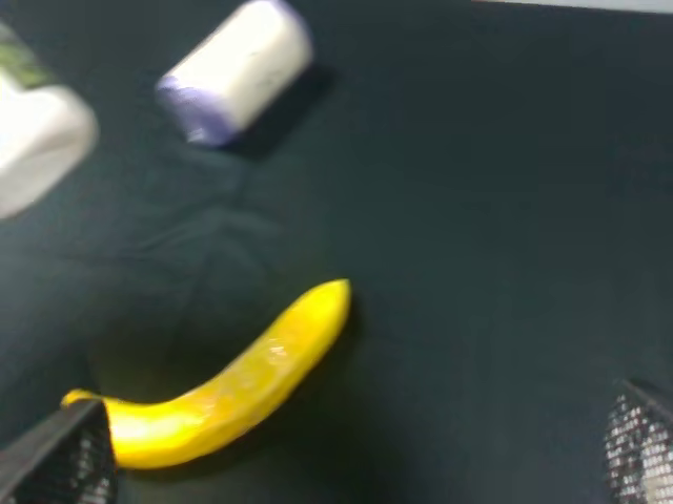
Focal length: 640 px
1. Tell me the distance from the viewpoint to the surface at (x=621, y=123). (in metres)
It's about 0.49m away.
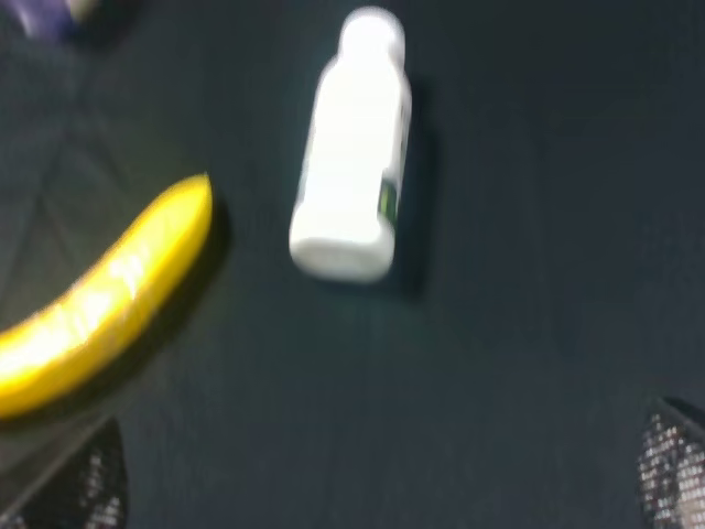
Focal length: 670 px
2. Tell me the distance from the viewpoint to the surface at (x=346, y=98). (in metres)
It's about 0.39m away.
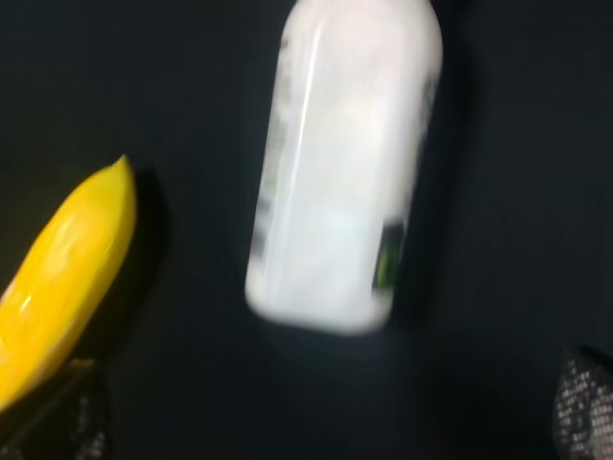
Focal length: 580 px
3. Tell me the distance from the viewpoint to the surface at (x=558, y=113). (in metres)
It's about 0.23m away.
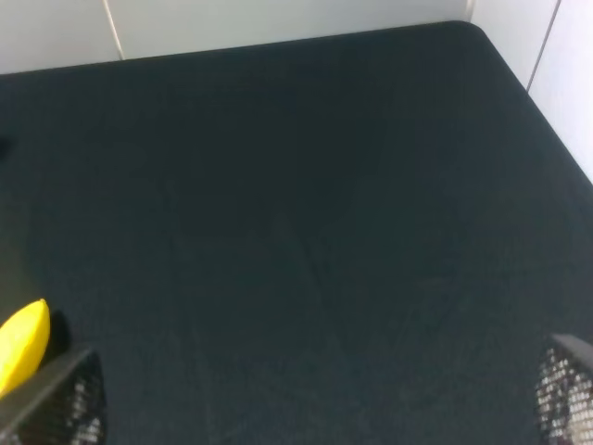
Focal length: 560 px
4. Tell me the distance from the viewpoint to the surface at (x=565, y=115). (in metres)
It's about 0.54m away.
